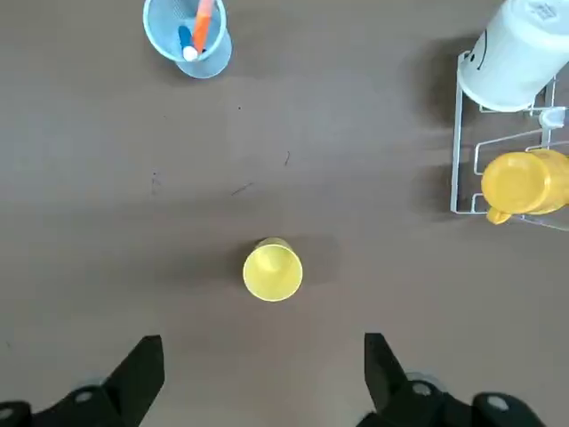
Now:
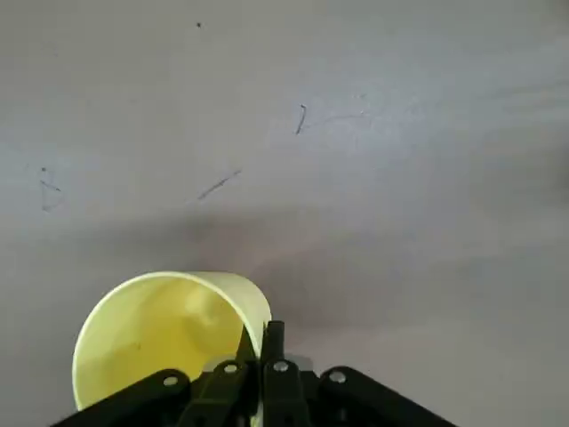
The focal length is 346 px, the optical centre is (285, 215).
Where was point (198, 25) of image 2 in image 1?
[239, 107]
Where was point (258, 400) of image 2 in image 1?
on the gripper
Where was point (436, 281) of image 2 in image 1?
[348, 243]
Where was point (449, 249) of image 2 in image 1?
[356, 227]
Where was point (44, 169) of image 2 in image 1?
[154, 173]
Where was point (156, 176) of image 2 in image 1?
[211, 181]
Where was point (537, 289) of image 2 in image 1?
[398, 250]
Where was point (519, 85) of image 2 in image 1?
[394, 150]
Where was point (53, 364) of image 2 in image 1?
[149, 274]
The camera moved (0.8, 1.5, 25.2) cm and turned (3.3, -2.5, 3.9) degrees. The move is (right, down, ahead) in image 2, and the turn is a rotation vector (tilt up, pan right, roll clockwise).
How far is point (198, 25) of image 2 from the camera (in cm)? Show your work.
Same point in image 1: (239, 107)
Lens distortion: small
Without the rotation = (239, 107) rotated by (-3.3, 2.5, -3.9) degrees = (248, 132)
Shift in y = 132 - 25 = 107 px
Pixels from centre = 132 - 215 = -83 px
Depth = (focal length * move down - pixels from centre * move ahead) / shift = (346 * 1.5 - (-83) * 25.2) / 107 = (519 - (-2091.6)) / 107 = 2610.6 / 107 = 24.4 cm
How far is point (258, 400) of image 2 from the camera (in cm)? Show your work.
Same point in image 1: it moves with the camera, so can't triangulate
Depth by eye ≈ 11.9 cm
